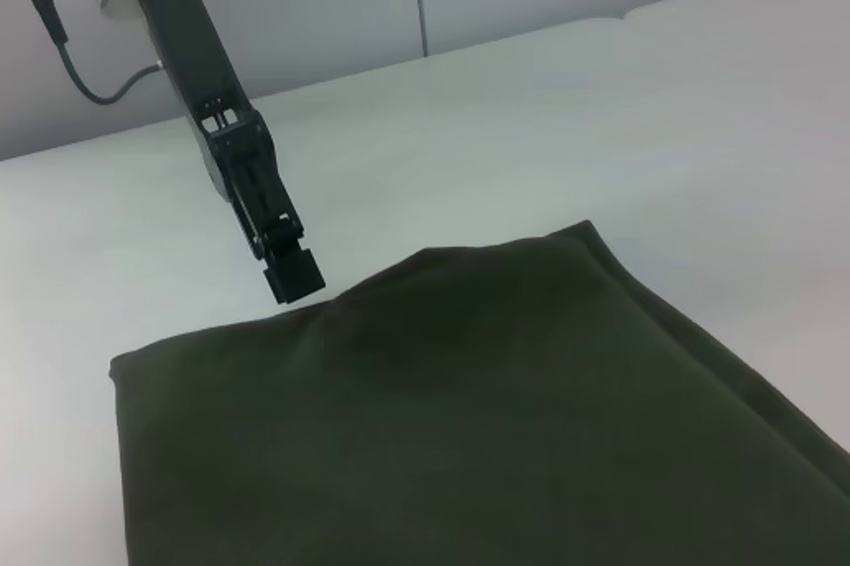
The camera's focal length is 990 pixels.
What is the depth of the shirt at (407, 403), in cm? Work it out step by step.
Actual size ≈ 26.8 cm
Edge pixels: (117, 403), (791, 403)
Size in pixels = 791 − 117 = 674 px
Depth = focal length × actual size ÷ size in pixels = 990 × 26.8 ÷ 674 = 39.4 cm
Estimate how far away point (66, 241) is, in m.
0.60
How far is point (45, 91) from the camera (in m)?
0.78
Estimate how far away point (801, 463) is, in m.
0.34
